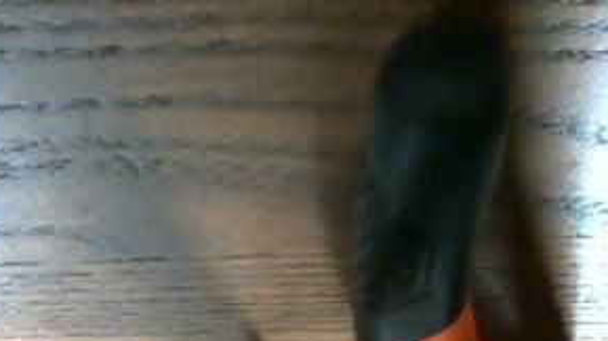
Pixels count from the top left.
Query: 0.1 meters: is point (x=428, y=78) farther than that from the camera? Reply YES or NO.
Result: NO
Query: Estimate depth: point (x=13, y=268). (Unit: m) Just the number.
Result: 0.095
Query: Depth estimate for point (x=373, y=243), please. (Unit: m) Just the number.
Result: 0.073
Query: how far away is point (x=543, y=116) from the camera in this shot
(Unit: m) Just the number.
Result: 0.068
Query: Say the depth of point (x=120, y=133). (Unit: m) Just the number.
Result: 0.079
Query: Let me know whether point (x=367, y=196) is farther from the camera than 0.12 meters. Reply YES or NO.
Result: NO
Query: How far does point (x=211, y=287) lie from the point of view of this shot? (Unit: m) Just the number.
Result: 0.092
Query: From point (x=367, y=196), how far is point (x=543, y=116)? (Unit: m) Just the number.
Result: 0.021
